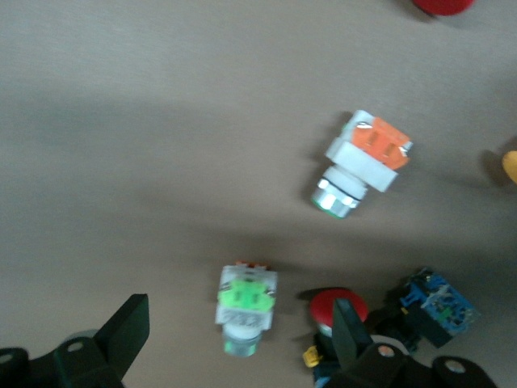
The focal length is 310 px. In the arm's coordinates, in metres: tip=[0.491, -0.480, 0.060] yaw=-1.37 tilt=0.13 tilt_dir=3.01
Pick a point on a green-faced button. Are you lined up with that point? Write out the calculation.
Green-faced button: at (247, 300)
Going straight down, the gripper lands at: (248, 275)
Offset right in the image ~ -0.001 m
Offset up in the image ~ -0.014 m
Image right, in the arm's axes = (cos(yaw), sin(yaw)) = (cos(-1.37), sin(-1.37)) = (0.199, -0.980)
Image up, in the arm's axes = (-sin(yaw), cos(yaw)) = (0.980, 0.199)
Move = offset right * image right + offset up * image up = -0.001 * (0.199, -0.980) + (-0.014) * (0.980, 0.199) = (-0.014, -0.002) m
Goal = tip + move = (0.491, -0.480) + (-0.014, -0.002) = (0.477, -0.482) m
Length of the move = sqrt((-0.014)**2 + (-0.002)**2) = 0.014 m
Lined up (within 0.02 m)? 0.014 < 0.02, so yes
